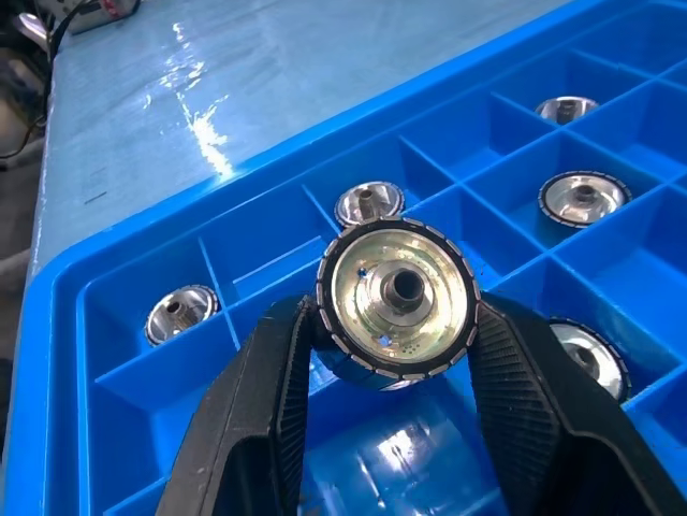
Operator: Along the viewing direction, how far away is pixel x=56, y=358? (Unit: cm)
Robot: The camera is 14.8 cm from pixel x=56, y=358.
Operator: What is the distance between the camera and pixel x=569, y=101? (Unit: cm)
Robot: About 20.8 cm.
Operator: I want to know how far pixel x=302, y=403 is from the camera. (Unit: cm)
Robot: Pixel x=302, y=403 sits about 7.6 cm away.
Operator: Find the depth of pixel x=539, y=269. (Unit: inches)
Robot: 5.8 in from the camera.
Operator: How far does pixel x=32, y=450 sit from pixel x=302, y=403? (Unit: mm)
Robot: They're about 99 mm apart.
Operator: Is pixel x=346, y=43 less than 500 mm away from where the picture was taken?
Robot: Yes.
